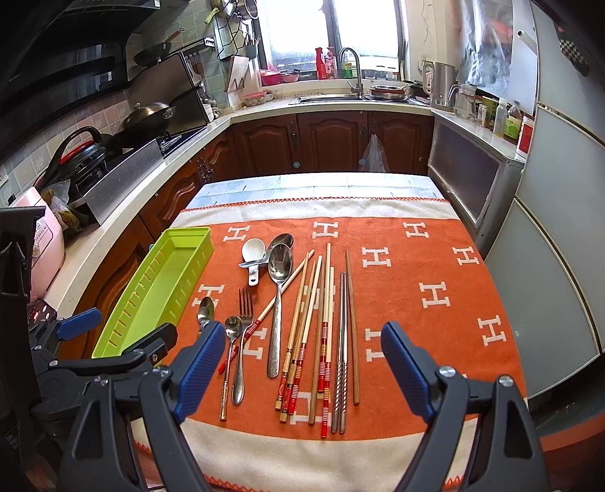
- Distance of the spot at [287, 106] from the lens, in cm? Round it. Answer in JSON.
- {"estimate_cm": 101}
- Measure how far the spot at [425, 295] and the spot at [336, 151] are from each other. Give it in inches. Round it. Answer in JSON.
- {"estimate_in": 41}
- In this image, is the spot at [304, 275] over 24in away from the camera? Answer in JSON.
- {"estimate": false}
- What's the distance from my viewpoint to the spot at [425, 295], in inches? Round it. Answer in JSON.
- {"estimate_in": 12}
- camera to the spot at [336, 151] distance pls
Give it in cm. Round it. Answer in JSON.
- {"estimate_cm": 113}
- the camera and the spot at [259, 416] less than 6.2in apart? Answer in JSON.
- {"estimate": false}
